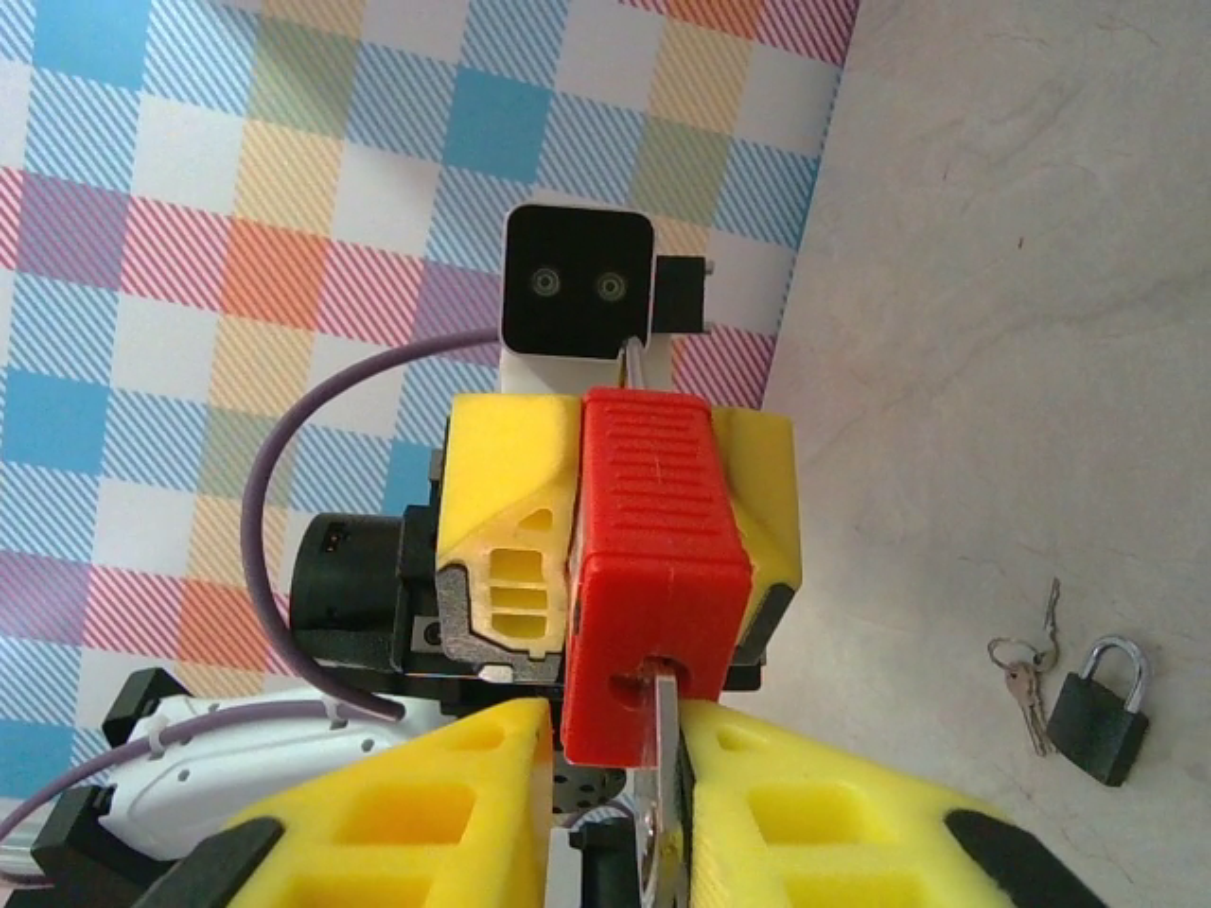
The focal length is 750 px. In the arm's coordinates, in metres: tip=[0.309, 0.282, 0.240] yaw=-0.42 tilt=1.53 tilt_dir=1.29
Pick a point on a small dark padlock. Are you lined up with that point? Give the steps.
Small dark padlock: at (1094, 727)
Where the gripper would land, going straight down: right of the picture
Error right in the picture ≈ -0.102 m
Error up in the picture ≈ 0.113 m
Picture right, in the arm's axes = (cos(yaw), sin(yaw)) = (cos(-0.42), sin(-0.42)) = (0.913, -0.408)
Picture up, in the arm's axes = (-sin(yaw), cos(yaw)) = (0.408, 0.913)
Move = error right × picture right + error up × picture up = -0.102 × (0.913, -0.408) + 0.113 × (0.408, 0.913) = (-0.047, 0.145) m
Goal = tip + move = (0.309, 0.282) + (-0.047, 0.145) = (0.262, 0.427) m
Distance to move = √((-0.047)² + 0.145²) = 0.152 m
Lined up (within 0.02 m)? 0.152 ≥ 0.02, so no
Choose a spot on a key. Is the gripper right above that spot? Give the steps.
Key: at (1018, 672)
Where the gripper would land, going straight down: right of the picture
Error right in the picture ≈ -0.125 m
Error up in the picture ≈ 0.158 m
Picture right, in the arm's axes = (cos(yaw), sin(yaw)) = (cos(-0.42), sin(-0.42)) = (0.913, -0.408)
Picture up, in the arm's axes = (-sin(yaw), cos(yaw)) = (0.408, 0.913)
Move = error right × picture right + error up × picture up = -0.125 × (0.913, -0.408) + 0.158 × (0.408, 0.913) = (-0.050, 0.195) m
Goal = tip + move = (0.309, 0.282) + (-0.050, 0.195) = (0.259, 0.477) m
Distance to move = √((-0.050)² + 0.195²) = 0.201 m
Lined up (within 0.02 m)? 0.201 ≥ 0.02, so no
